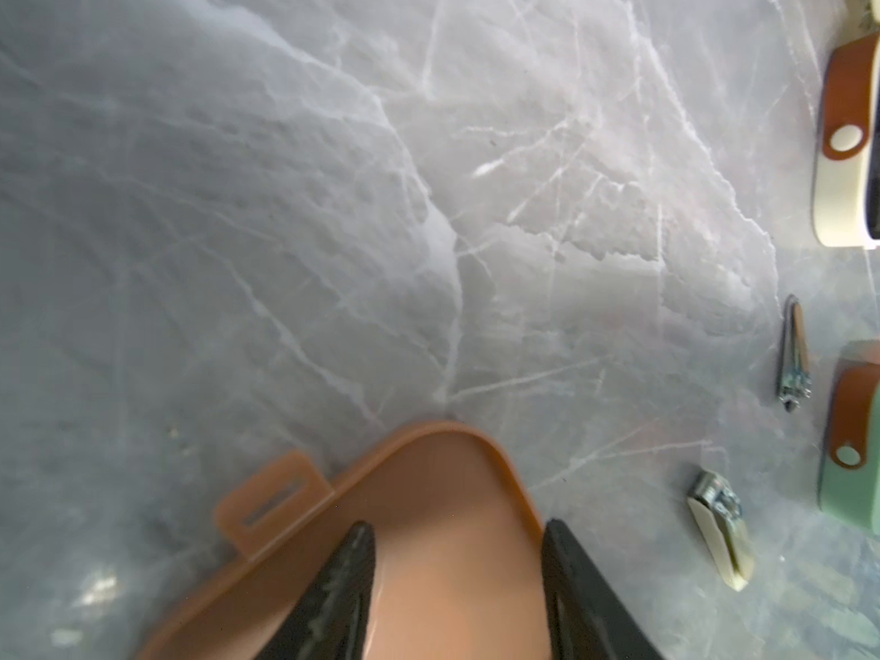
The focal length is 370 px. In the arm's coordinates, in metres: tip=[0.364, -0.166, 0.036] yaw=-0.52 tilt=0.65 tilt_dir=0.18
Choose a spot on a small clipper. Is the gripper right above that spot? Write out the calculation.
Small clipper: pixel (711, 498)
Where the gripper would land: (436, 506)
Offset right in the image: about 0.140 m
Offset up in the image: about -0.031 m, after correcting for the viewing angle (in raw pixels, the point is above the landing spot)
Image right, in the arm's axes = (cos(yaw), sin(yaw)) = (cos(-0.52), sin(-0.52)) = (0.868, -0.497)
Image up, in the arm's axes = (-sin(yaw), cos(yaw)) = (0.497, 0.868)
Move = offset right * image right + offset up * image up = 0.140 * (0.868, -0.497) + (-0.031) * (0.497, 0.868) = (0.106, -0.096) m
Goal = tip + move = (0.364, -0.166) + (0.106, -0.096) = (0.470, -0.262) m
Distance to move = sqrt(0.106^2 + (-0.096)^2) = 0.143 m
Lined up (within 0.02 m)? 0.143 >= 0.02, so no
